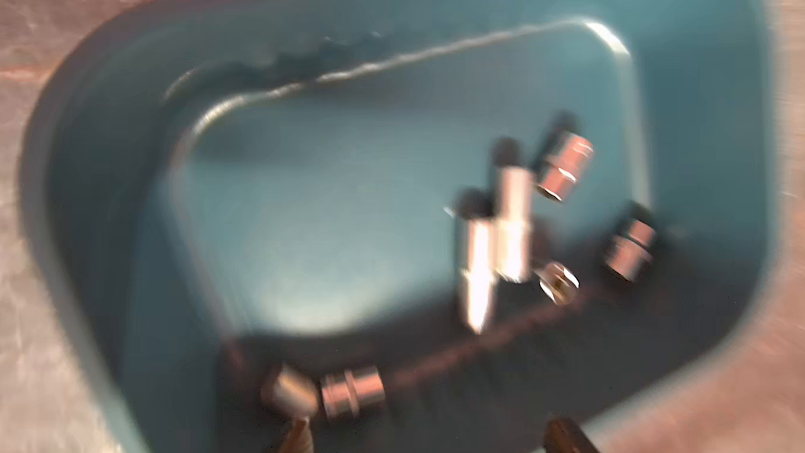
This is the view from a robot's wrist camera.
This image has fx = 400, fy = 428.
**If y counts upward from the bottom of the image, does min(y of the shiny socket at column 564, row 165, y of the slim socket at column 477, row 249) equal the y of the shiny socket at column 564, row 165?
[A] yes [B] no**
B

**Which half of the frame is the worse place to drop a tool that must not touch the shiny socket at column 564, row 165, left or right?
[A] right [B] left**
A

